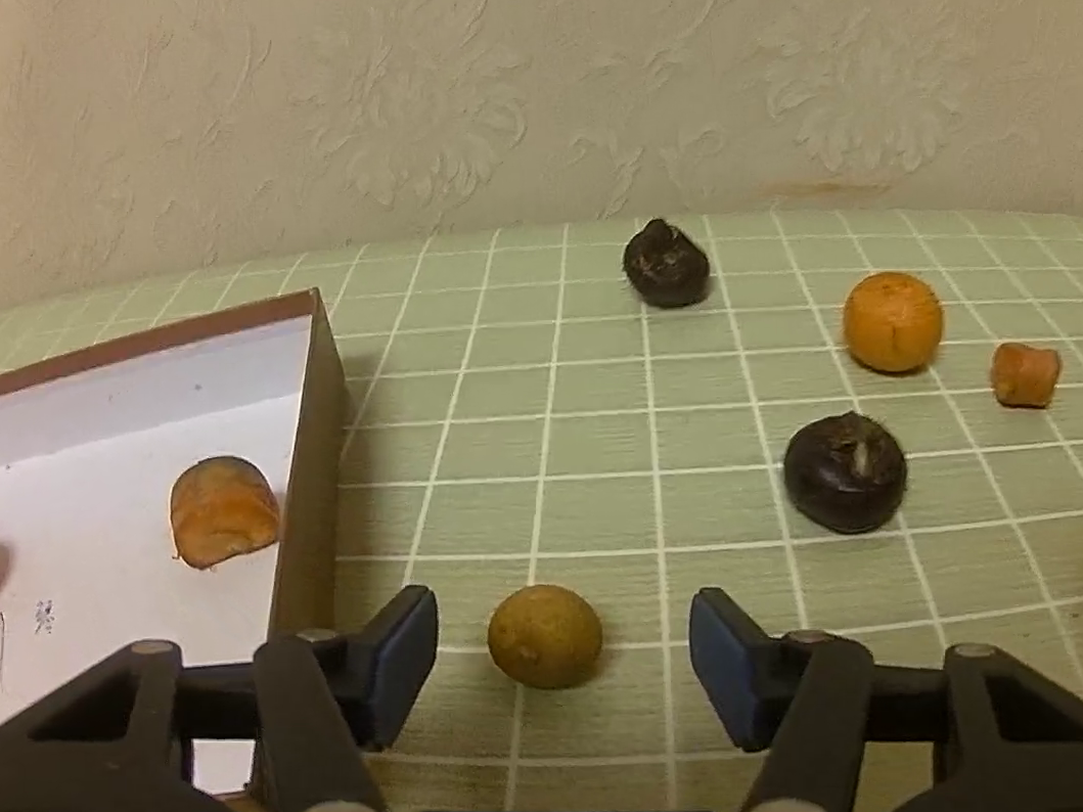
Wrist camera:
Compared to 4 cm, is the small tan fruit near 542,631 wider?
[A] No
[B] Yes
A

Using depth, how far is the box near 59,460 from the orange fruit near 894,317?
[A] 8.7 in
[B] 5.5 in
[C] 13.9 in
C

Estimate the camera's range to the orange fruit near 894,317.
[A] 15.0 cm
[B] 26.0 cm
B

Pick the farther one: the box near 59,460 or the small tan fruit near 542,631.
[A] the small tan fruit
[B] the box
B

